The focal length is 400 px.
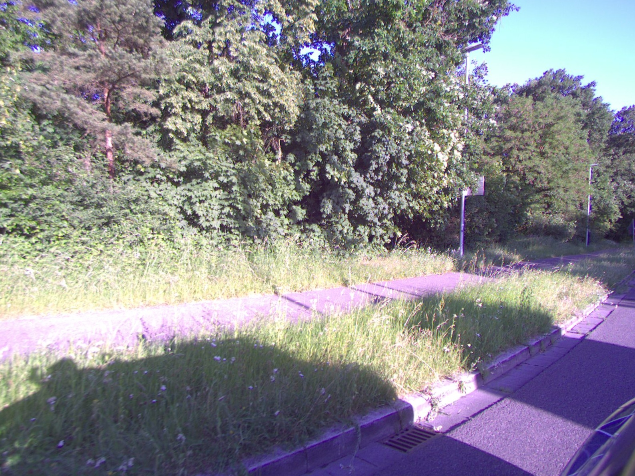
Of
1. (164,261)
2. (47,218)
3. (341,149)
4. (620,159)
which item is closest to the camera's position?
(47,218)

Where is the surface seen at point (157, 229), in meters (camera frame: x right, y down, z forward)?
(-3.61, -0.19, 8.76)

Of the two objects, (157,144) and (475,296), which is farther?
(157,144)

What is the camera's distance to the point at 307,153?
12423 millimetres

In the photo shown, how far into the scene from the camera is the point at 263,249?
9.52 m

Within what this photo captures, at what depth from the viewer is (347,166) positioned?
39.6 feet

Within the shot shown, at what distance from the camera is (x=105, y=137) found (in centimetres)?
946

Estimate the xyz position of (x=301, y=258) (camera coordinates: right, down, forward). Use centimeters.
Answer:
(-44, 53, 1060)

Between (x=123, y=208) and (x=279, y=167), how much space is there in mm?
4009

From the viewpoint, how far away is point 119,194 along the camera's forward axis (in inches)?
354

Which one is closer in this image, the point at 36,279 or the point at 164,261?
the point at 36,279

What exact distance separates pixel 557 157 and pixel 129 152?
4633 centimetres

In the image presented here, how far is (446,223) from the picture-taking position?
1820cm

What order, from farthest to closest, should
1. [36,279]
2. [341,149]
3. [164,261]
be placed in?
[341,149] > [164,261] > [36,279]

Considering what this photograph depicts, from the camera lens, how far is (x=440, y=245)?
18.8m

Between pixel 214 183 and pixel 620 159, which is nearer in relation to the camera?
pixel 214 183

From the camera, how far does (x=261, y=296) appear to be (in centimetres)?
781

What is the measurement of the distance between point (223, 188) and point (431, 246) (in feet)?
32.9

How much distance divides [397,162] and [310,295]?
6129 millimetres

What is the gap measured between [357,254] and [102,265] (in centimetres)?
789

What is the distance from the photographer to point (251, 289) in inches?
313

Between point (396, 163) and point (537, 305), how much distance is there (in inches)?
269

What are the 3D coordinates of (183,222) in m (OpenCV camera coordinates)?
(-3.54, -0.41, 10.25)
